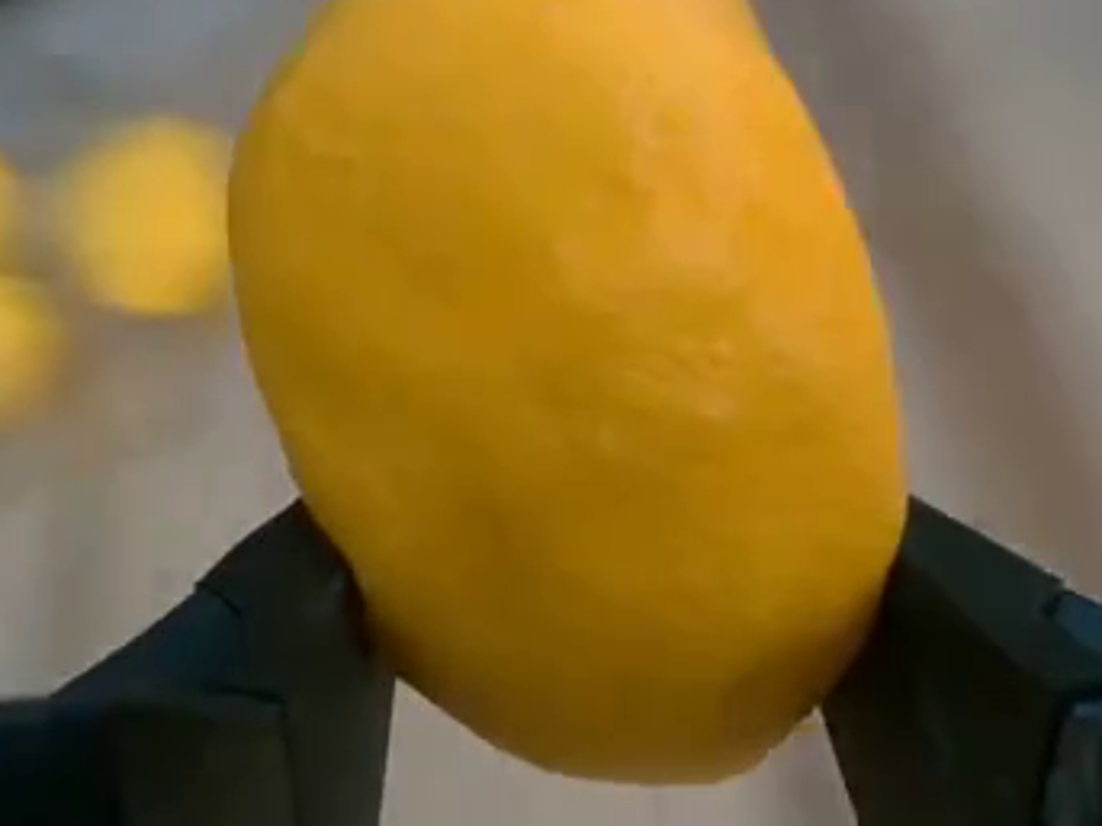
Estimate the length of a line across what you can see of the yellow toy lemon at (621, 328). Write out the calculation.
True size ≈ 4.8 cm
Edges: (290, 464), (858, 232)
Size in pixels = sqrt((858 - 290)^2 + (464 - 232)^2) = 614 px
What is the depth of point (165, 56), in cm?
41.5
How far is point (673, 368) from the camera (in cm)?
7.3
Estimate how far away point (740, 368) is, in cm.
7.3
